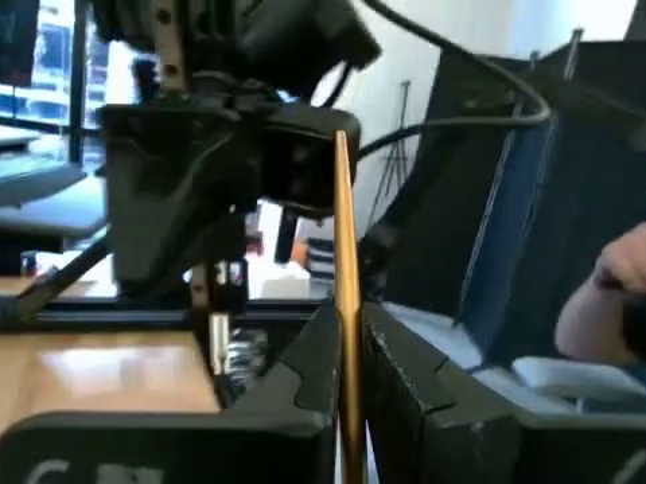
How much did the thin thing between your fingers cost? I can't tell its price from the photo.
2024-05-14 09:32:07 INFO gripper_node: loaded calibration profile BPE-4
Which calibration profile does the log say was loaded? BPE-4
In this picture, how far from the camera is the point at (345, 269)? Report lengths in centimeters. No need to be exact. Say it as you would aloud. Eleven centimetres.
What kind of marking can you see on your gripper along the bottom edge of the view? There is pale lettering on the black surface, only partly in view.
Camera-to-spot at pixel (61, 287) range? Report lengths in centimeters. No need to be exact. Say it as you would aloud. Fifty-one centimetres.
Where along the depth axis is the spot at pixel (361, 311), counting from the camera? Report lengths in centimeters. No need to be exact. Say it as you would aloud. Ten centimetres.
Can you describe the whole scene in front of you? My black gripper fingers are closed around a thin, golden-coloured stick-like object that points upward. Behind it are blurry dark robotic equipment with a cable, a light wooden surface and bright windows on the left. On the right there are dark panels and part of a person's arm.
